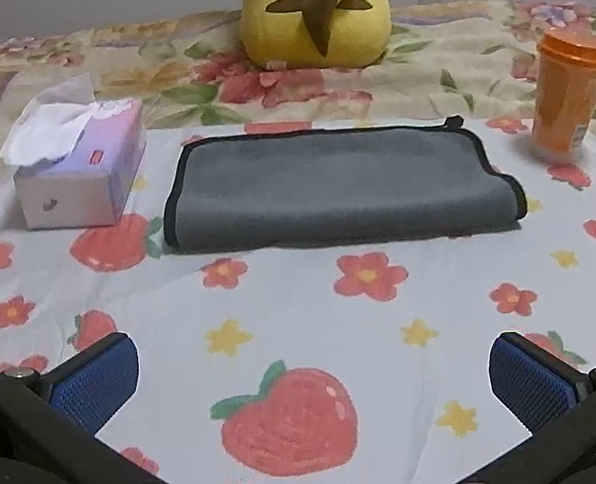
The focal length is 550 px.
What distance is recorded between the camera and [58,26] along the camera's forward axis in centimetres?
166.2

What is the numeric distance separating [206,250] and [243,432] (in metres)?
0.172

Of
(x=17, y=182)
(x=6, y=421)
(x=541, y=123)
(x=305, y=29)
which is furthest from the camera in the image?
(x=305, y=29)

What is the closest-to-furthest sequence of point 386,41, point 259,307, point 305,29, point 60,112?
point 259,307
point 60,112
point 305,29
point 386,41

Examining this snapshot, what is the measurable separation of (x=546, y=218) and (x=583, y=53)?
0.171 metres

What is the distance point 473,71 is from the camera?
2.584 feet

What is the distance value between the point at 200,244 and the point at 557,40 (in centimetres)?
39.0

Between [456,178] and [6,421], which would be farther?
[456,178]

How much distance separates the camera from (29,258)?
16.66 inches

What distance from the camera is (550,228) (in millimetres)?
448

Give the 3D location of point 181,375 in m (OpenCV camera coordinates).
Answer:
(-0.073, 0.084, 0.331)

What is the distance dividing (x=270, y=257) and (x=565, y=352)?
230 millimetres

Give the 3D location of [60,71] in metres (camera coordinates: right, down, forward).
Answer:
(-0.403, -0.281, 0.828)

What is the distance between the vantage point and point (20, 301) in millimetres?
379

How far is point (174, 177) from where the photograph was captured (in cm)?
52.3

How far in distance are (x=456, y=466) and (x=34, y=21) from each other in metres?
1.912

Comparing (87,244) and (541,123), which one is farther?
(541,123)

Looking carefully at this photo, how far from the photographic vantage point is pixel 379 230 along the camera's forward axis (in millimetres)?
437

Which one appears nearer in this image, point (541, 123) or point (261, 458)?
point (261, 458)

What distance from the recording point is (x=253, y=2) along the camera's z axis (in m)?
0.769

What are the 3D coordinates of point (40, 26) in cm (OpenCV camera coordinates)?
(-90.9, -73.6, 165.0)

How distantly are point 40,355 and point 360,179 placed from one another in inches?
12.23

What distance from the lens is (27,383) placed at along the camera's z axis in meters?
0.097
